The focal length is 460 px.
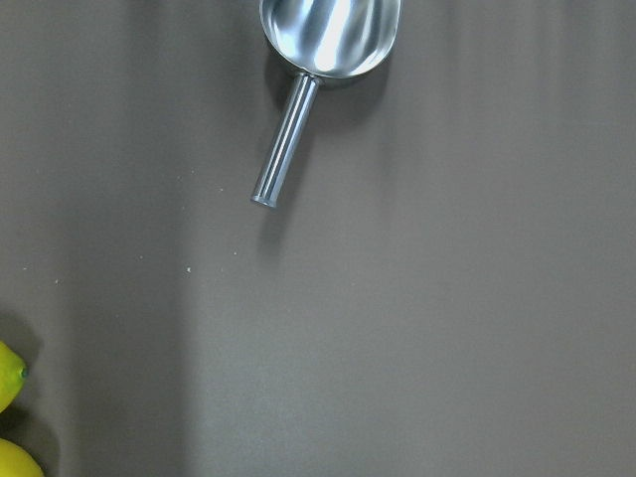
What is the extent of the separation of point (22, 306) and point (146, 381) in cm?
10.8

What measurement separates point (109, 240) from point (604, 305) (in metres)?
0.41

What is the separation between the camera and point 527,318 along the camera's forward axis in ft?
1.25

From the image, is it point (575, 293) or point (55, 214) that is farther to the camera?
point (575, 293)

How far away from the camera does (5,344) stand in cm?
34.2

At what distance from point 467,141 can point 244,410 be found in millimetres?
279

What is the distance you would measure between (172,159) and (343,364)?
0.21 m

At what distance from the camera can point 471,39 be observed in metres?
0.37

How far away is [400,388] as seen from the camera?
37.4cm

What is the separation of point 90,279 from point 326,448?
22.7 cm

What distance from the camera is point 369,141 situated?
1.195ft

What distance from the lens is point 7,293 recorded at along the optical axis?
0.34m

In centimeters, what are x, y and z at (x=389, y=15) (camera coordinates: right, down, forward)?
(5.0, -15.9, 32.9)

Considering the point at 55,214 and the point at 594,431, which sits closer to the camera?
the point at 55,214

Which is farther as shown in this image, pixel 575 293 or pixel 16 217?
pixel 575 293

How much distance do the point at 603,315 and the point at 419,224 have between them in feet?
0.58

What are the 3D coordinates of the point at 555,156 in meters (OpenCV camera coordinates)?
(0.195, -0.067, 0.380)

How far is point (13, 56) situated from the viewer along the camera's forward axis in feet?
1.11

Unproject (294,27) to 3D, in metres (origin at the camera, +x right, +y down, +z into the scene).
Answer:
(-0.018, -0.150, 0.328)

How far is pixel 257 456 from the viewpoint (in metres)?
0.36

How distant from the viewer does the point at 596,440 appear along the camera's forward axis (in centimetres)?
39.2
